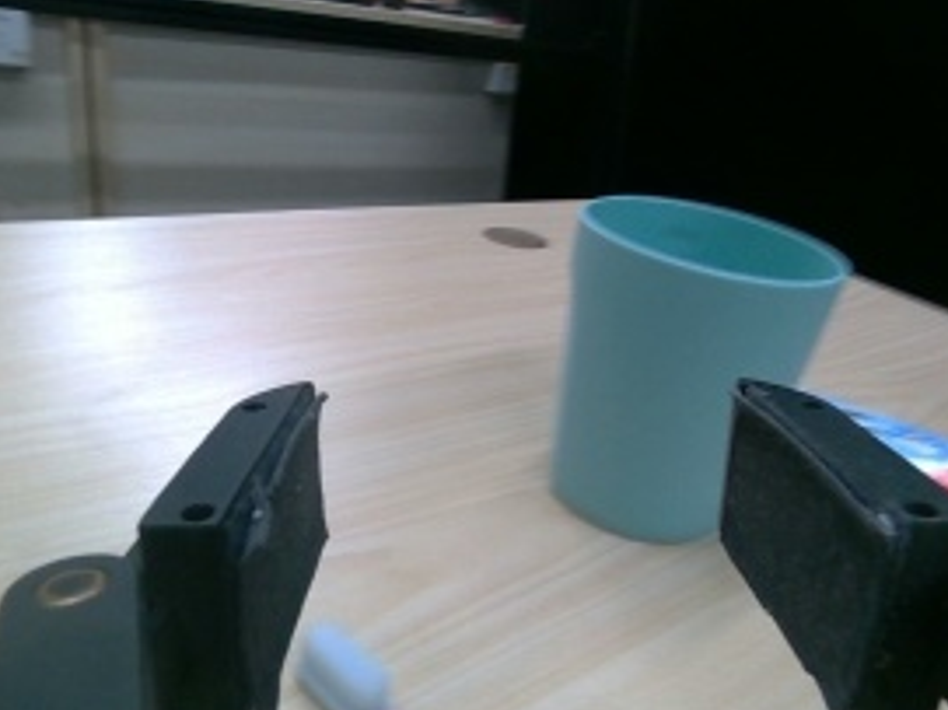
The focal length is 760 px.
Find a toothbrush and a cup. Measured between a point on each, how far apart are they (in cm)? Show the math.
Toothbrush: pixel (341, 673), depth ≈ 17.8 cm
Cup: pixel (704, 288), depth ≈ 21.0 cm
Gap across the image ≈ 13.5 cm
Depth gap = 21.0 − 17.8 = 3.2 cm
Distance = √(gap across the image² + depth gap²) = √(13.5² + 3.2²) = 13.9 cm
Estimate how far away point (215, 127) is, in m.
1.458
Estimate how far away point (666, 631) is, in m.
0.226
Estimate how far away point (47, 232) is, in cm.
43.7
